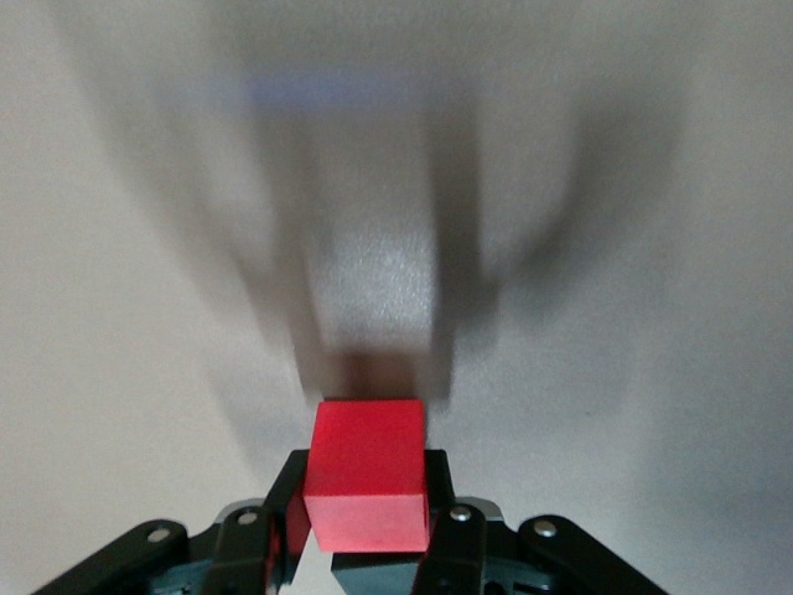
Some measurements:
Query: Check whether the width of the red cube at (x=371, y=474) is under 7.6 centimetres. Reply YES or NO.
Result: YES
Query: What's the camera's distance to the red cube at (x=371, y=474)? Reply in plain English.
Result: Approximately 14.1 centimetres.
